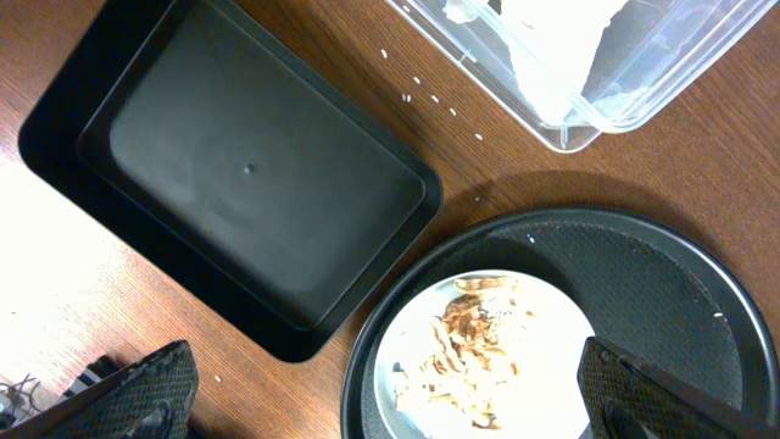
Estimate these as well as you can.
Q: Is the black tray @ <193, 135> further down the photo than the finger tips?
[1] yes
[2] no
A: 2
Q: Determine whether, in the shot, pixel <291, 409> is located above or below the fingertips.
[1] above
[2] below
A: 2
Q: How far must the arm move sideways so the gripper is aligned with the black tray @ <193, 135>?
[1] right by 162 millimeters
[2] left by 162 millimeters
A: 2
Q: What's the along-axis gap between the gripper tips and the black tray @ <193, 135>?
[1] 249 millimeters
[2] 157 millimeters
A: 1
